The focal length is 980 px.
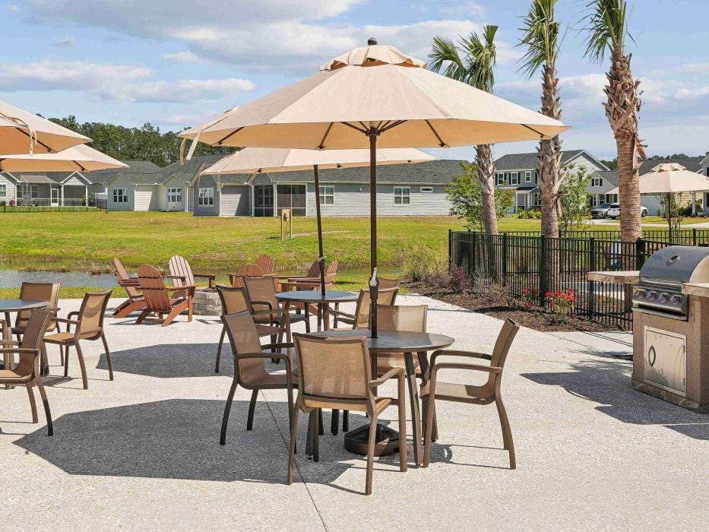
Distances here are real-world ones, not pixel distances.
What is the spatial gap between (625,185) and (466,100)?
9115 millimetres

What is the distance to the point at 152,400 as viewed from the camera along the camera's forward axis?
827cm

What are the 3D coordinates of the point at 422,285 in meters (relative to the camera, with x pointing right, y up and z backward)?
(1.44, -0.42, -21.15)

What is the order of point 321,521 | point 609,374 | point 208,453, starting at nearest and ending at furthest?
1. point 321,521
2. point 208,453
3. point 609,374

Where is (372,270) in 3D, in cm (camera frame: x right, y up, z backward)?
(13, -3, -700)

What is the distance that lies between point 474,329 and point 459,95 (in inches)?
292

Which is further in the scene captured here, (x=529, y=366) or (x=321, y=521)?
(x=529, y=366)

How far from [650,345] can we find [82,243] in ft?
121

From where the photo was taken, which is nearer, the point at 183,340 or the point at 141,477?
the point at 141,477

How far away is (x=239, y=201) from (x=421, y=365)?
58081mm

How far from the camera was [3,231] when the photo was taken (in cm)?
4658

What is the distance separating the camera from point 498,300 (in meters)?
17.1

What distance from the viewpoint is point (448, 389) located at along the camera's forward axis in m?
6.67

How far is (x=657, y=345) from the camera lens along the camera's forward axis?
8645mm

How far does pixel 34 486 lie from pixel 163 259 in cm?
3256

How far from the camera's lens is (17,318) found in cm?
1006

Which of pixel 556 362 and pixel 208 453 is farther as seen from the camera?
pixel 556 362

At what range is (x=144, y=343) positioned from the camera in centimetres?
1212

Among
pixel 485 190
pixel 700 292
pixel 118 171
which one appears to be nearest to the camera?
pixel 700 292

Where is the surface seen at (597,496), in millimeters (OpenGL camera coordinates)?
(1351, -1288, -5568)

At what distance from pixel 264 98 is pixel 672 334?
398cm

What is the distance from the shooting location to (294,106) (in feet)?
21.2

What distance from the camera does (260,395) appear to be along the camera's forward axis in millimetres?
8587
